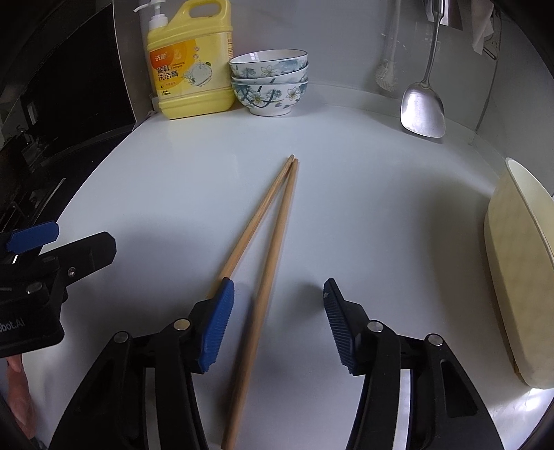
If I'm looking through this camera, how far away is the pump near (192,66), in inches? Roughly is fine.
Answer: Approximately 9 in
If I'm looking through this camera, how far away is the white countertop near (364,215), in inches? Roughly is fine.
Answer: Approximately 7 in
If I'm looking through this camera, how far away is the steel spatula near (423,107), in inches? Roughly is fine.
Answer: Approximately 9 in
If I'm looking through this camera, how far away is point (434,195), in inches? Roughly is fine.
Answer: Approximately 7 in
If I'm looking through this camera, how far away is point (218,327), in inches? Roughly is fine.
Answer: Approximately 3 in
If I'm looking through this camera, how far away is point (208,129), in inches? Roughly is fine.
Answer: Approximately 11 in
